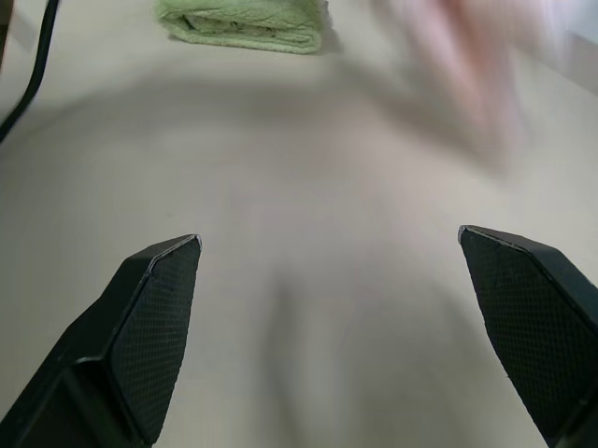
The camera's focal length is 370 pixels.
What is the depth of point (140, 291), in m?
0.066
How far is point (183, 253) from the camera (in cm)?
8.9
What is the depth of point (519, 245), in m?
0.077
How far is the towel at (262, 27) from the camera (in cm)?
35.6
